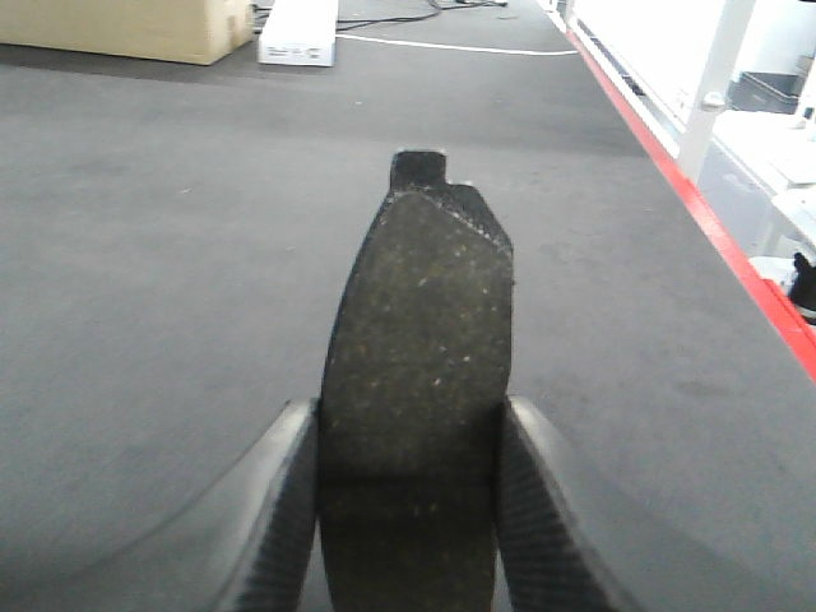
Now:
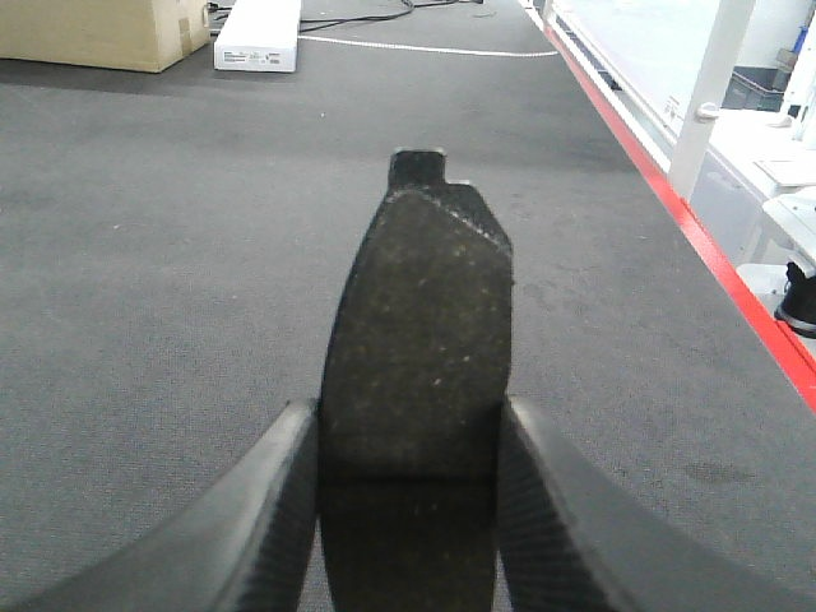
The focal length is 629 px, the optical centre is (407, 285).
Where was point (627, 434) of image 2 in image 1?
[627, 358]
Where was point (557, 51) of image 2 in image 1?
[577, 51]
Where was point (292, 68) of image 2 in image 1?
[330, 62]
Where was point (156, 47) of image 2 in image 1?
[207, 42]
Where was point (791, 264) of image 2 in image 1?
[797, 254]
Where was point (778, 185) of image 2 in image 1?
[790, 183]
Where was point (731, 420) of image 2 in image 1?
[717, 351]
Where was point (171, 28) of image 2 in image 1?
[220, 25]
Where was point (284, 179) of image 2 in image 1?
[327, 156]
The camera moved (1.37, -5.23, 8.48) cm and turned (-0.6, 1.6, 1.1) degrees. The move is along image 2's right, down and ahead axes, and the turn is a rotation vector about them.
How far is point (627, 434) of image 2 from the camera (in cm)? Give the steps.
Match in image 1: (627, 358)
Lens distortion: small
Without the rotation = (627, 358) rotated by (0.6, -1.6, -1.1) degrees = (609, 347)
Disparity in y = 347 - 434 = -87 px
Pixels from centre = 347 - 285 = 62 px
Depth = (focal length × move down - pixels from centre × move ahead) / disparity = (629 × (-5.23) - 62 × 8.48) / (-87) = (-3289.67 - 525.76) / (-87) = -3815.43 / (-87) = 43.9 cm
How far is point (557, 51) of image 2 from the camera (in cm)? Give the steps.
Match in image 1: (577, 51)
Lens distortion: small
Without the rotation = (577, 51) rotated by (0.6, -1.6, -1.1) degrees = (554, 42)
Disparity in y = 42 - 51 = -9 px, too small to triangulate
Depth ≈ 139.3 cm
